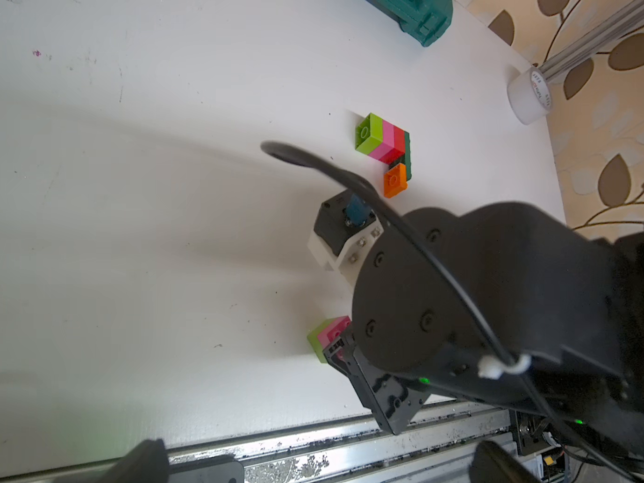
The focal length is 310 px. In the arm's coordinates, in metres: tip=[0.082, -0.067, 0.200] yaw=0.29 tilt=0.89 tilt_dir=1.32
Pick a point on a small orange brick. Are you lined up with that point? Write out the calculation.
Small orange brick: pixel (397, 176)
Where the gripper would land, going straight down: (190, 400)
Offset right in the image ≈ 0.220 m
Offset up in the image ≈ 0.245 m
Image right, in the arm's axes = (cos(yaw), sin(yaw)) = (cos(0.29), sin(0.29)) = (0.958, 0.286)
Image up, in the arm's axes = (-sin(yaw), cos(yaw)) = (-0.286, 0.958)
Move = offset right · image right + offset up · image up = 0.220 · (0.958, 0.286) + 0.245 · (-0.286, 0.958) = (0.141, 0.298) m
Target = tip + move = (0.082, -0.067) + (0.141, 0.298) = (0.223, 0.231) m
Length of the move = √(0.141² + 0.298²) = 0.330 m
Lined up (within 0.02 m)? 0.330 ≥ 0.02, so no
